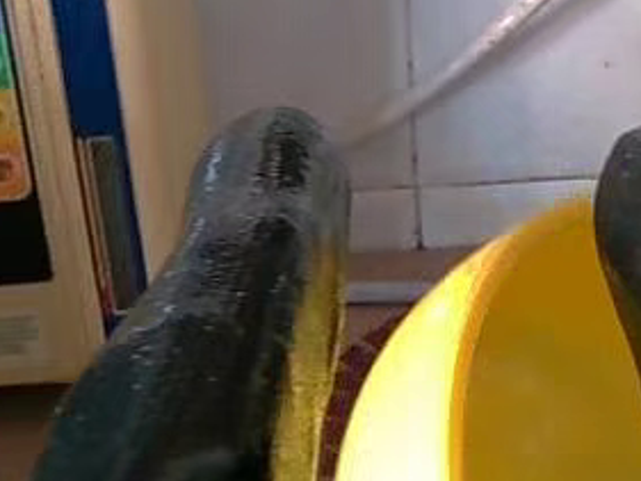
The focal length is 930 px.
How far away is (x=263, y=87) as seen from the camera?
49.3 centimetres

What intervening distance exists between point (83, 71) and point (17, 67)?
0.022m

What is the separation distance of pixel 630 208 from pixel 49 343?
0.992 feet

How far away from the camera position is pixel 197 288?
0.068m

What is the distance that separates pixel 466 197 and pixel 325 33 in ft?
0.396

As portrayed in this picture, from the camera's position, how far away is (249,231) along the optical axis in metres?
0.073

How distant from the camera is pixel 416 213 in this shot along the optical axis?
0.515m

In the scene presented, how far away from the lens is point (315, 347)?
7.3 centimetres

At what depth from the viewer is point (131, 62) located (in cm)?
32.4

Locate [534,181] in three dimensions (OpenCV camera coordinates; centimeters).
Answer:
(12.0, -3.3, 50.6)

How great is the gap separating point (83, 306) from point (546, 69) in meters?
0.274

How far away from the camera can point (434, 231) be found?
51.7 cm

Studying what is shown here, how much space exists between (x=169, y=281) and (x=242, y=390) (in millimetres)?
12

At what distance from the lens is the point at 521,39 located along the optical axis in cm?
48.0

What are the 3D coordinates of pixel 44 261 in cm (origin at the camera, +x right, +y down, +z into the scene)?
(-9.9, 0.6, 34.6)

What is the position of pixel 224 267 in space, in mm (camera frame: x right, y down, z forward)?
(-7, 2, 69)

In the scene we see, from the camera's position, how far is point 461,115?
1.622ft
